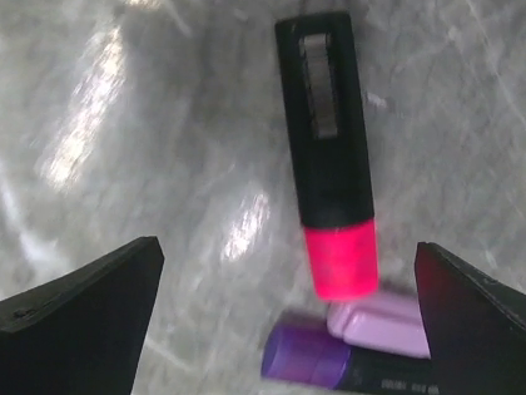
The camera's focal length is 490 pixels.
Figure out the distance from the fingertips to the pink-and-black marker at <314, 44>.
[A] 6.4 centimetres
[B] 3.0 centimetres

A

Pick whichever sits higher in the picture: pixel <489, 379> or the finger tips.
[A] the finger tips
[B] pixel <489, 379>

A

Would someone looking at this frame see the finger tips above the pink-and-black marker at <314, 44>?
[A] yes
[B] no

B

